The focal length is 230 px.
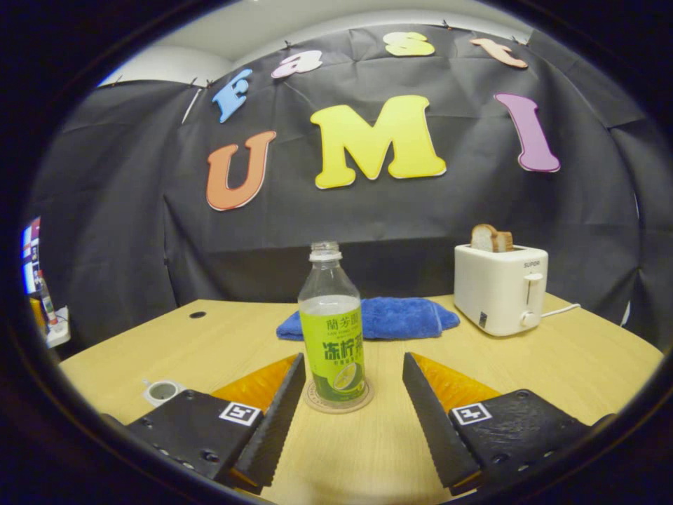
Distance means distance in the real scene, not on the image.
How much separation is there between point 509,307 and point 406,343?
0.633ft

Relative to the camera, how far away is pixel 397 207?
1.806ft

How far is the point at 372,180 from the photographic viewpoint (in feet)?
1.87

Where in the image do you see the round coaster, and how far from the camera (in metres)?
[338, 408], 0.209 metres

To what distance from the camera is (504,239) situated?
342 mm

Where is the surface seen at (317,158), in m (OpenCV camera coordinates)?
(-0.061, -0.319, 0.624)

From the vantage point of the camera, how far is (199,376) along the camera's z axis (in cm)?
27.3

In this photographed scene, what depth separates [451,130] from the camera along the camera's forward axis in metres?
0.47

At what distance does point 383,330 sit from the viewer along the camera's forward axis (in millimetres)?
382

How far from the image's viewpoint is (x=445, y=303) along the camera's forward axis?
0.50 meters

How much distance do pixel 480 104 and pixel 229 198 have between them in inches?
35.98

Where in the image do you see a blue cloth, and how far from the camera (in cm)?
(372, 317), 42.1 cm

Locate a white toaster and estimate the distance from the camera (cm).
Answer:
(500, 288), 28.6 cm

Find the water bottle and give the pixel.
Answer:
[332, 337]

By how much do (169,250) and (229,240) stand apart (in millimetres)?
415

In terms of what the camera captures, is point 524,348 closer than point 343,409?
No

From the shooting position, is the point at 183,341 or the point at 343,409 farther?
the point at 183,341

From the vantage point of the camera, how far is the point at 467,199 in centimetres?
47.8

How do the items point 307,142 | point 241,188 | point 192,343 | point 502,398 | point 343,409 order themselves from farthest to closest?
1. point 241,188
2. point 307,142
3. point 192,343
4. point 343,409
5. point 502,398

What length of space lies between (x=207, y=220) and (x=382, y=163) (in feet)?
2.30

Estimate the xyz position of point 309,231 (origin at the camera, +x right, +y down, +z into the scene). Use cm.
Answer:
(-7.7, -6.7, 64.2)
